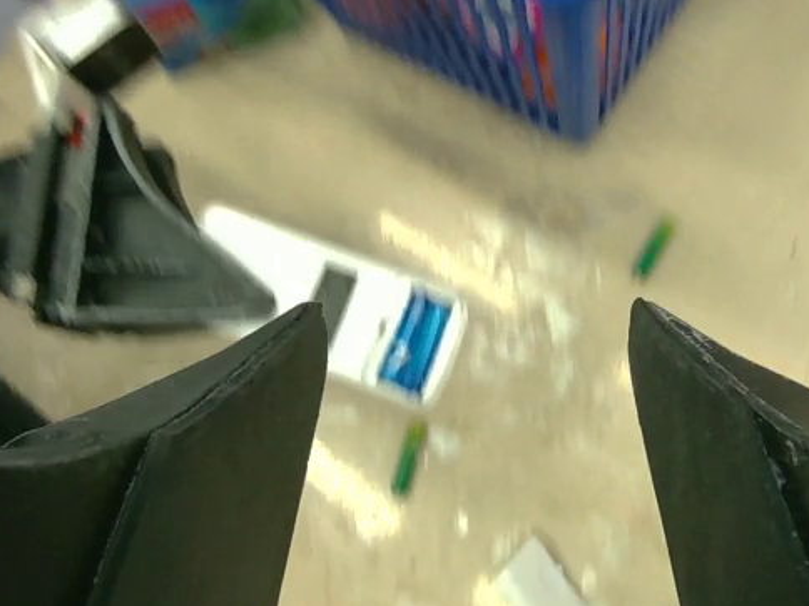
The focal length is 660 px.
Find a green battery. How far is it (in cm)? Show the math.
Position in the image: (413, 443)
Opposite edges: (397, 494), (421, 421)
Size in pixels = √((421 − 397)² + (494 − 421)²) = 77 px
True size ≈ 4.4 cm
Depth = focal length × true size / size in pixels = 660 × 4.4 / 77 = 37.7 cm
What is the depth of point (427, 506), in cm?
38.7
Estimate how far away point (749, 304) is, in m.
0.392
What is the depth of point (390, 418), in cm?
40.9
